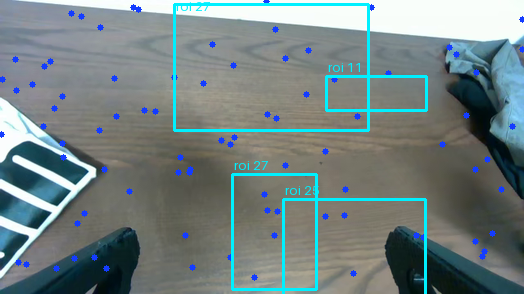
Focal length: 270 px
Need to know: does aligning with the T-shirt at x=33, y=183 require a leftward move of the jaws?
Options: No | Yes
Yes

